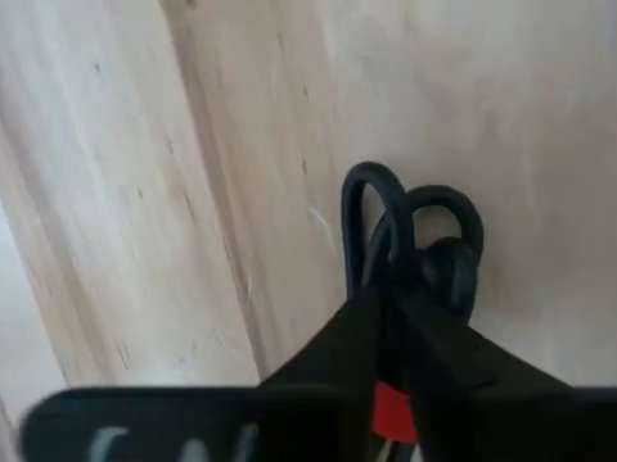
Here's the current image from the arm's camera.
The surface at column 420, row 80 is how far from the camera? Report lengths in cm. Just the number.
10
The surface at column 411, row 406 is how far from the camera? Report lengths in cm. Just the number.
9
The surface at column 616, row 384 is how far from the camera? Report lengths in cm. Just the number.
10
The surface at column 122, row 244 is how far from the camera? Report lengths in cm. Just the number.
14
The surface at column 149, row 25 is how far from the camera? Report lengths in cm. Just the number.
12
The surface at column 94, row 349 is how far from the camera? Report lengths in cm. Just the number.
16
